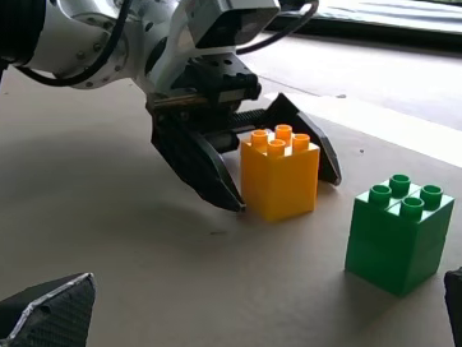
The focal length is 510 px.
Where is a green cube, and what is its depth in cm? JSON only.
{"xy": [402, 218], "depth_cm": 21.1}
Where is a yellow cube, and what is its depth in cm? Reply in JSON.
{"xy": [280, 161], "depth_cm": 26.5}
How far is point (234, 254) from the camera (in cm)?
24.9
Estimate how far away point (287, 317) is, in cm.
20.9
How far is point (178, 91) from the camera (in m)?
0.301
